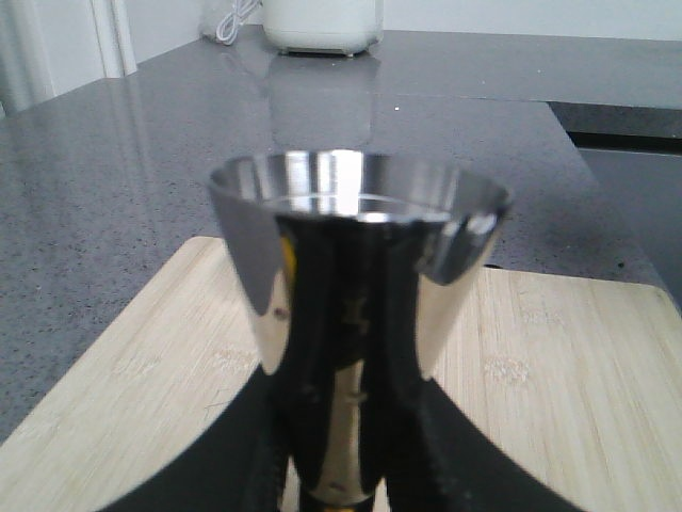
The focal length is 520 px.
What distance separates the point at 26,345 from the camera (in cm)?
27.2

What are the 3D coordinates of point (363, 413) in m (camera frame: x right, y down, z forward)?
(0.003, 0.026, 0.078)

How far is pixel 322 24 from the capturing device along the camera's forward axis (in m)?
0.885

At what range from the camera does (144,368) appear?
23.3 cm

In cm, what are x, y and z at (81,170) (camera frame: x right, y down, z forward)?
(-23.3, -5.8, 47.4)

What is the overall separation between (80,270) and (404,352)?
313 mm

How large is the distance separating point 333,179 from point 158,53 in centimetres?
91.7

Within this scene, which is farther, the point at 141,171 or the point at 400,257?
the point at 141,171

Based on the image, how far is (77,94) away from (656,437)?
0.725 metres

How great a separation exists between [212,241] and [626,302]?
23.8 centimetres

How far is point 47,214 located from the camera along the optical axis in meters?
0.399

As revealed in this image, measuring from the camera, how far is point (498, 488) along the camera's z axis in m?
0.061

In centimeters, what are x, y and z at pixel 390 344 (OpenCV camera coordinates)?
(0.7, 1.5, 7.0)

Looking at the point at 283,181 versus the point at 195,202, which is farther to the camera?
the point at 195,202

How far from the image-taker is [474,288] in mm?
289

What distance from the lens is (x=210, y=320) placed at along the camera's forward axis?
10.31 inches

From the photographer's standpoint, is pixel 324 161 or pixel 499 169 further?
pixel 499 169

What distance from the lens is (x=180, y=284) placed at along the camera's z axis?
0.947ft

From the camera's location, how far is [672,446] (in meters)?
0.199

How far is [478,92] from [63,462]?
0.684 meters

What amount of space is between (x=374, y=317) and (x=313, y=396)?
18 mm

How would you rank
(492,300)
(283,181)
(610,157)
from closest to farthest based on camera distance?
(283,181) → (492,300) → (610,157)

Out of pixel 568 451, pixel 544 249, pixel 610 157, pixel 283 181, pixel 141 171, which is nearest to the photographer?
pixel 283 181
